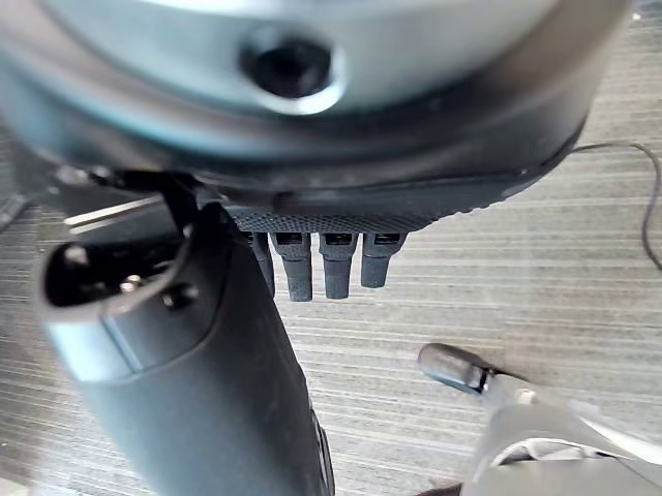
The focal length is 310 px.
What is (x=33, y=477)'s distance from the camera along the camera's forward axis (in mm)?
1008

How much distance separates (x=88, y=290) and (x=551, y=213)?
0.749 m

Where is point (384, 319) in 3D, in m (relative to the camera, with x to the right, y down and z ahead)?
(0.119, 0.134, 0.684)

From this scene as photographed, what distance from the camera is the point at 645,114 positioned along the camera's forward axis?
0.601 metres

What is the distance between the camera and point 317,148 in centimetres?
5.3

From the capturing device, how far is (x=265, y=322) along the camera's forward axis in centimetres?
6.7

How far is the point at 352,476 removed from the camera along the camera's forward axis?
680 millimetres

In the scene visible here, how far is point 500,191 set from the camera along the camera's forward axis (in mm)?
70

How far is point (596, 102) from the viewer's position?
0.622 m

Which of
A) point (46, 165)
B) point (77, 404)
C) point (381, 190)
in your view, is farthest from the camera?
point (77, 404)

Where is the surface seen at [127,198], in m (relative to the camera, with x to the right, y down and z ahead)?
(-0.032, -0.010, 0.050)

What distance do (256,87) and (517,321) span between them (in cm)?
69.7

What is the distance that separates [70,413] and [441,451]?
3.551 feet

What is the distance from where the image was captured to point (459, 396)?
2.070 ft

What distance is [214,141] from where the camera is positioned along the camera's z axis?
49 mm

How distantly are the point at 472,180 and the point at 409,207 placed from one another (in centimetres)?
1.5

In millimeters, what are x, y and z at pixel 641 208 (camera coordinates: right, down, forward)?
(591, -96, 585)

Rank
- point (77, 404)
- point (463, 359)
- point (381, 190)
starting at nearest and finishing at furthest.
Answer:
point (381, 190), point (463, 359), point (77, 404)

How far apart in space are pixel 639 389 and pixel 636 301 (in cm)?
15.7

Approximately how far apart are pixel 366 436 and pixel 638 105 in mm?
872

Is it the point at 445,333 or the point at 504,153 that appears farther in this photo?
the point at 445,333

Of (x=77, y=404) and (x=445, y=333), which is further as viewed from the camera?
(x=77, y=404)

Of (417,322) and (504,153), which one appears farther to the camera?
(417,322)
